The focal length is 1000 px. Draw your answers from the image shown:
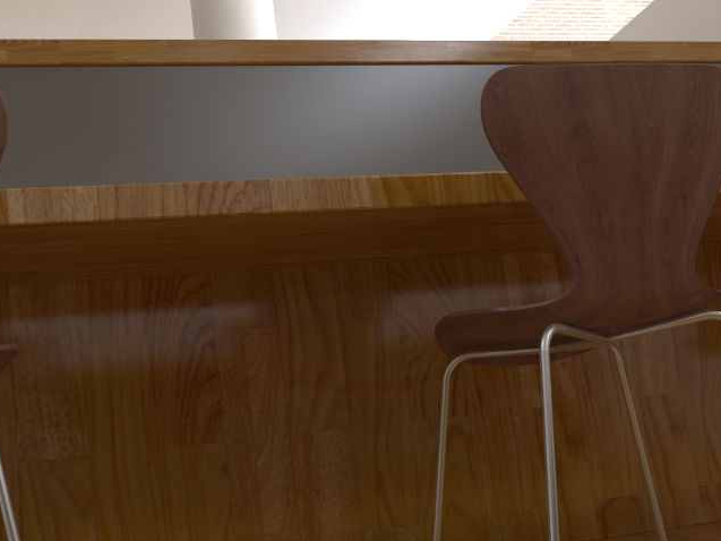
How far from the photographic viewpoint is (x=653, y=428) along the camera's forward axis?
2.04 meters

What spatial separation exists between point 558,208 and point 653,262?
152 mm

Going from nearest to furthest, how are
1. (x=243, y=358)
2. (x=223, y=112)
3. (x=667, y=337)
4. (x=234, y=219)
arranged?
(x=234, y=219) → (x=243, y=358) → (x=223, y=112) → (x=667, y=337)

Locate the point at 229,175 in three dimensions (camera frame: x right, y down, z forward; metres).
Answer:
(-0.25, -0.18, 1.89)

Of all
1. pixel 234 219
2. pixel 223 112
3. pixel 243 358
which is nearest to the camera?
pixel 234 219

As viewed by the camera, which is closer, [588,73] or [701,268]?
[588,73]

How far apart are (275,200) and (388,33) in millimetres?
6240

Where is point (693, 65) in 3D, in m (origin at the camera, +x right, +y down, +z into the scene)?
(0.44, -0.27, 1.38)

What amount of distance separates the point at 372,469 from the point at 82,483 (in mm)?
519

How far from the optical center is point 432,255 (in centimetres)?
189

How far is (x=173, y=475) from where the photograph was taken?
1705 mm

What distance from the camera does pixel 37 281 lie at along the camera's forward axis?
1.66 metres

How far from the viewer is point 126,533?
1.66m

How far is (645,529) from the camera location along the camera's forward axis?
1.99 metres

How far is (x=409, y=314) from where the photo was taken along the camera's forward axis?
1909mm

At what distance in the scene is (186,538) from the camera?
1.69 meters

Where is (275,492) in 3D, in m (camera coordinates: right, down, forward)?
(-0.15, 0.39, 1.76)

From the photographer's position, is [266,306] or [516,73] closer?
[516,73]

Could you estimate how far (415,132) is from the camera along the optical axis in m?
2.04

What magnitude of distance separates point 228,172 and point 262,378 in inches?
15.7

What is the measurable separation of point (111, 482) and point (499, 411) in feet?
2.42

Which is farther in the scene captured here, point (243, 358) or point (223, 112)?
point (223, 112)

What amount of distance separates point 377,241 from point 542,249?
0.44m
